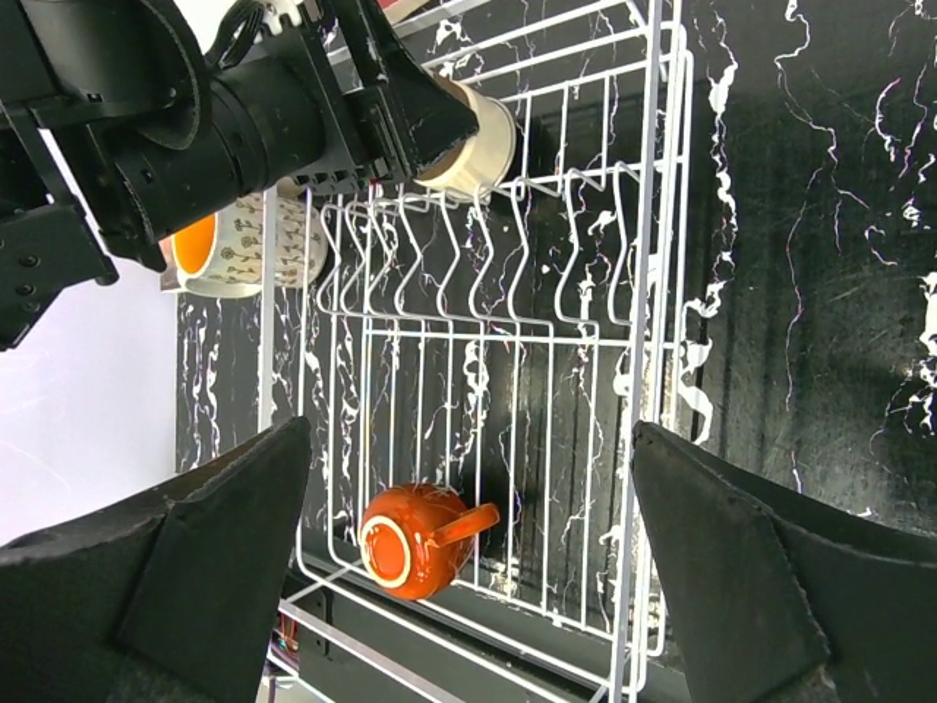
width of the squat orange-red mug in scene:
77 millimetres.
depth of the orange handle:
394 millimetres.
